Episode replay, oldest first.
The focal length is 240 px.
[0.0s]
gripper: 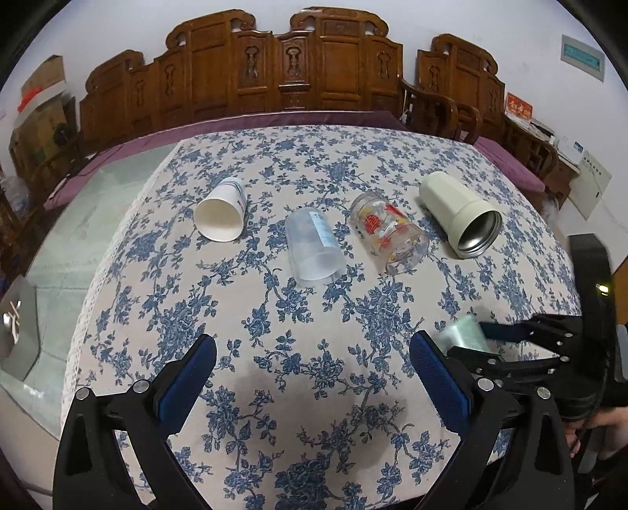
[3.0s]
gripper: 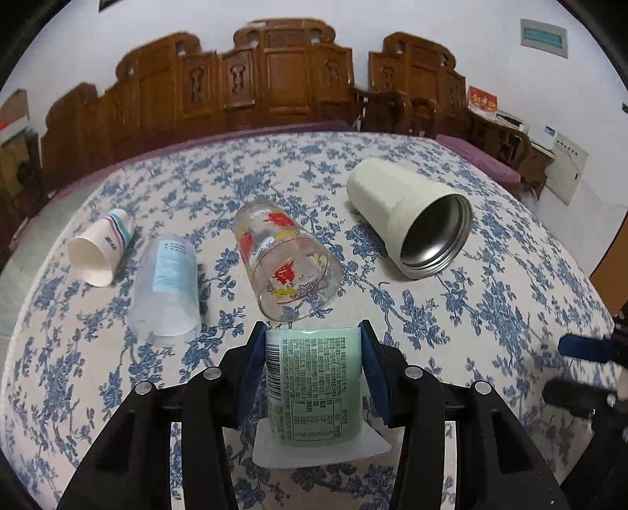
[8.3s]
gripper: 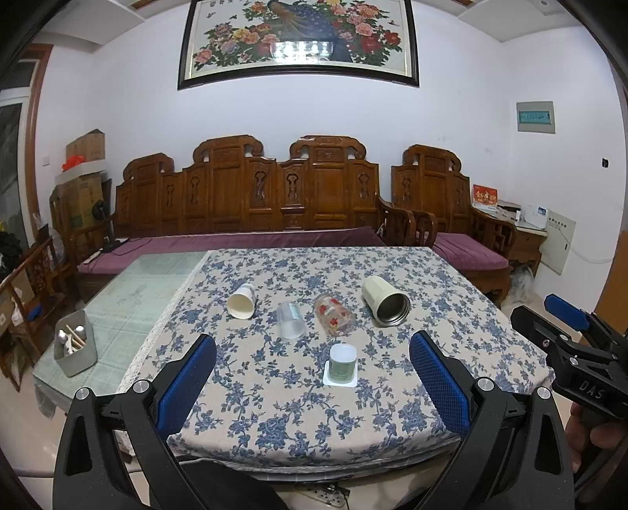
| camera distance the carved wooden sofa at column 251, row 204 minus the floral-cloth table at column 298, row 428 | 125.2 cm. |
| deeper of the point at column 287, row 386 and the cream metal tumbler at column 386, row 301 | The cream metal tumbler at column 386, row 301. |
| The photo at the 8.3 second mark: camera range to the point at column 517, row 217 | 140.9 cm. |
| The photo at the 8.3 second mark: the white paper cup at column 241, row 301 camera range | 55.9 cm. |
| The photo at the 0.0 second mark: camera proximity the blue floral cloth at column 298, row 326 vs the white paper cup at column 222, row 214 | The blue floral cloth. |
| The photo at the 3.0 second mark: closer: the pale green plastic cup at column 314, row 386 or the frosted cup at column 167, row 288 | The pale green plastic cup. |
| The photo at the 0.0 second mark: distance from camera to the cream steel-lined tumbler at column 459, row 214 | 27.5 cm. |
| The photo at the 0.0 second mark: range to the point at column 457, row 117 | 64.0 cm. |
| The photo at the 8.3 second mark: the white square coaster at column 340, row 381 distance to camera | 40.1 cm. |
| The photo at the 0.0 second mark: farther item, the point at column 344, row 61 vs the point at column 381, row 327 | The point at column 344, row 61. |
